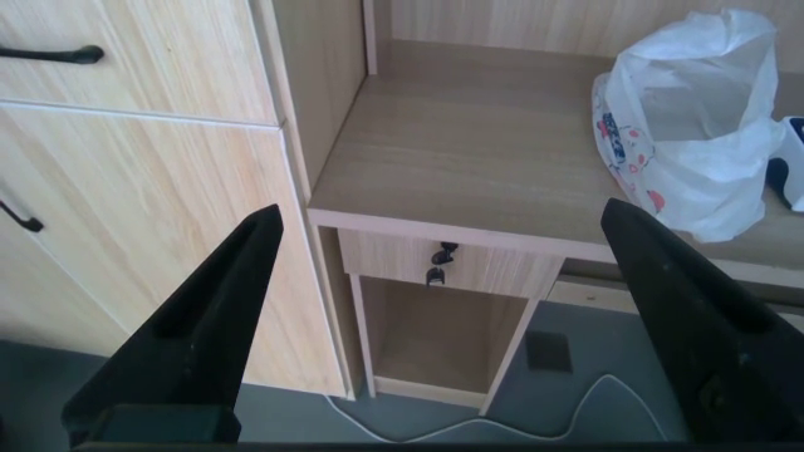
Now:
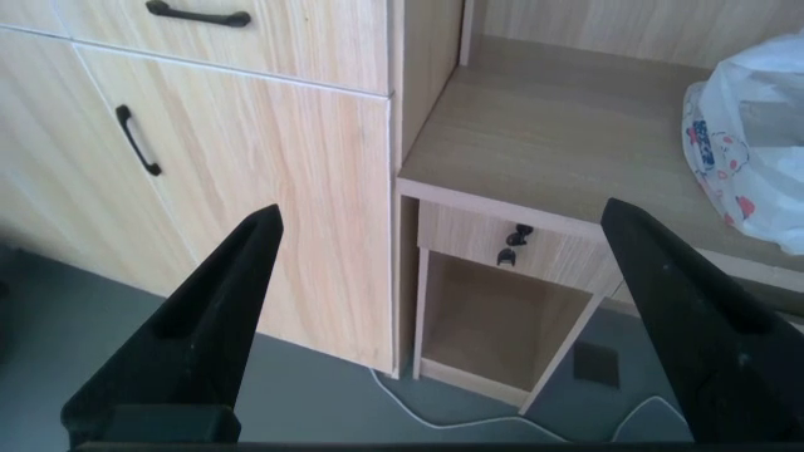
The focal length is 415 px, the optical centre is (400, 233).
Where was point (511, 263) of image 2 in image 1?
[441, 280]
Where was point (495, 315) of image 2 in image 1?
[444, 321]
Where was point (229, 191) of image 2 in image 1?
[128, 239]
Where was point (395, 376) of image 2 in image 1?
[350, 398]
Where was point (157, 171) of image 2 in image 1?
[37, 226]
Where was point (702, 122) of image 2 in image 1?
[611, 115]
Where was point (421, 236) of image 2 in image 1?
[347, 263]
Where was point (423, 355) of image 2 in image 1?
[376, 374]
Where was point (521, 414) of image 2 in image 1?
[482, 415]
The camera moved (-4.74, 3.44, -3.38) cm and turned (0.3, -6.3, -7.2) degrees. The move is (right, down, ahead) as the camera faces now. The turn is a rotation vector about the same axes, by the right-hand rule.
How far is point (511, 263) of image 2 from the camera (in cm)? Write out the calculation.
In image 1: (441, 280)
Lens distortion: small
With the camera's turn undone = (441, 280) rotated by (-0.3, 6.3, 7.2) degrees = (481, 291)
Parallax in x = 481 - 511 = -30 px
Pixels from centre = 481 - 400 = 81 px
Depth = (focal length * move right - pixels from centre * move ahead) / parallax = (415 * (-4.74) - 81 * (-3.38)) / (-30) = (-1967.1 - (-273.78)) / (-30) = -1693.32 / (-30) = 56.4 cm
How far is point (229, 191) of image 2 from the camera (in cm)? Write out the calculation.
In image 1: (128, 239)
Lens distortion: small
With the camera's turn undone = (128, 239) rotated by (-0.3, 6.3, 7.2) degrees = (190, 211)
Parallax in x = 190 - 229 = -39 px
Pixels from centre = 190 - 400 = -210 px
Depth = (focal length * move right - pixels from centre * move ahead) / parallax = (415 * (-4.74) - (-210) * (-3.38)) / (-39) = (-1967.1 - 709.8) / (-39) = -2676.9 / (-39) = 68.6 cm
